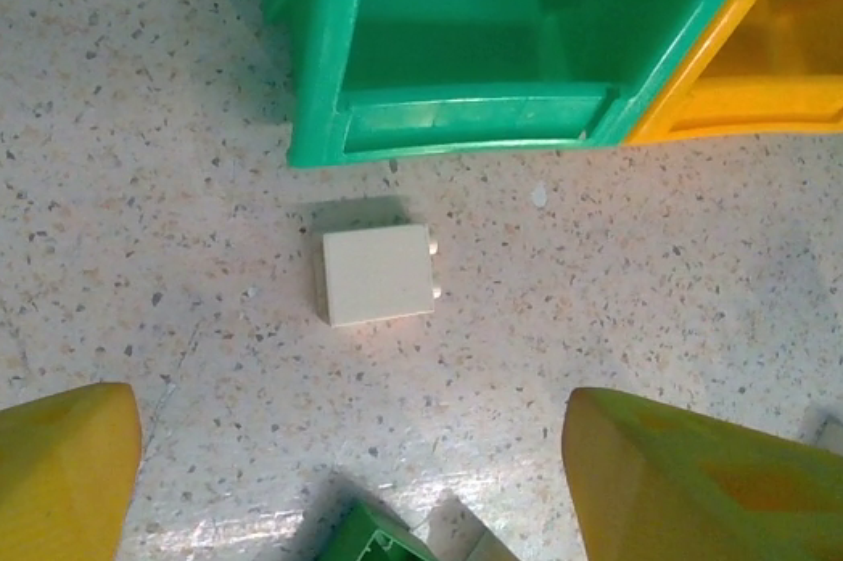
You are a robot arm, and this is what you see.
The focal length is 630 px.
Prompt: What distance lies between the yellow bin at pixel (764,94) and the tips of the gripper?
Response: roughly 214 mm

